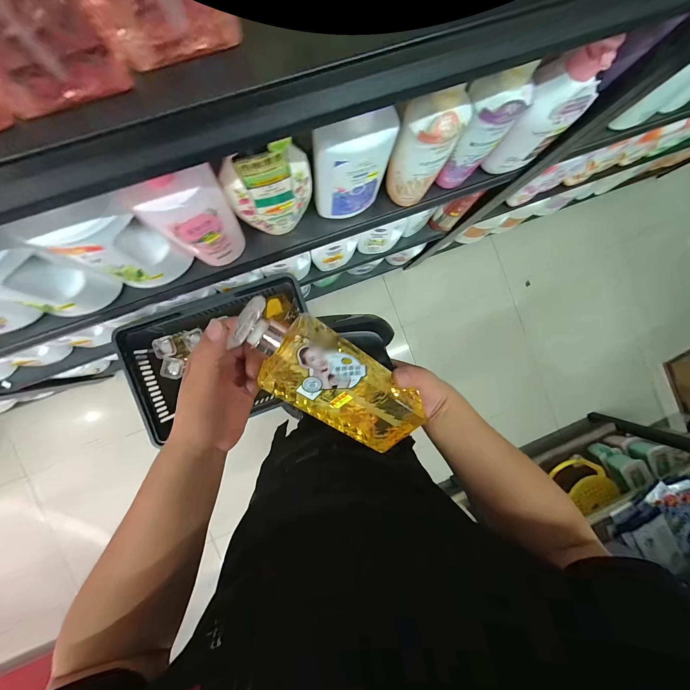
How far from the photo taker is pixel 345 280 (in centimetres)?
129.5

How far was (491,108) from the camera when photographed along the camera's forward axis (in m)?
0.38

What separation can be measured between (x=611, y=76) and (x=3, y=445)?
2341 millimetres

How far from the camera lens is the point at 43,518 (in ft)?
5.03

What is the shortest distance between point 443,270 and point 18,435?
2286mm

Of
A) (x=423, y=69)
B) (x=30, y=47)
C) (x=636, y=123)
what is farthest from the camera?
(x=636, y=123)

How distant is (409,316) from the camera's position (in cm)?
187.1

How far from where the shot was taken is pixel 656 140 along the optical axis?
2.819 feet

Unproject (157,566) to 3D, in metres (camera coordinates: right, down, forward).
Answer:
(-0.177, 0.209, 0.275)

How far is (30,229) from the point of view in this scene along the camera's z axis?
31.4 centimetres

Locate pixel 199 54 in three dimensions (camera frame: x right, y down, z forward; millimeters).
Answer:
(-97, -194, 195)

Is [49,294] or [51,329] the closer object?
[49,294]

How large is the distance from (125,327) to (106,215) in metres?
0.49

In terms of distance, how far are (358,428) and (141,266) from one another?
15.41 inches

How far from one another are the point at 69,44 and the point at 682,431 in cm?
248.6

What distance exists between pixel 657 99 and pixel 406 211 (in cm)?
53.5

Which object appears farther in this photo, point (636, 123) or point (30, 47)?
point (636, 123)

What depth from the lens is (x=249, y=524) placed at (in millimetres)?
386

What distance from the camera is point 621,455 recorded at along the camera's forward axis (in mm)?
1217

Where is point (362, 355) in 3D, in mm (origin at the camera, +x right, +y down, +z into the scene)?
(18, 12, 307)

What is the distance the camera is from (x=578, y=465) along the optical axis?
1304 mm

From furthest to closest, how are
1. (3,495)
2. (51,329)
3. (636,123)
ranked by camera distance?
(3,495)
(636,123)
(51,329)

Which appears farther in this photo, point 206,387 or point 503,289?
point 503,289
